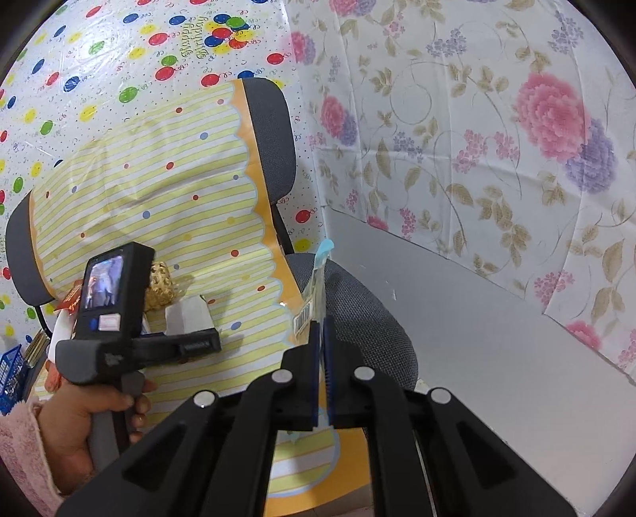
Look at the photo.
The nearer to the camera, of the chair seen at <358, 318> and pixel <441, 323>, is the chair seen at <358, 318>.
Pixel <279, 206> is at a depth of 69.7 cm.
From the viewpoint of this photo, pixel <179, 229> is 38.5 cm away.
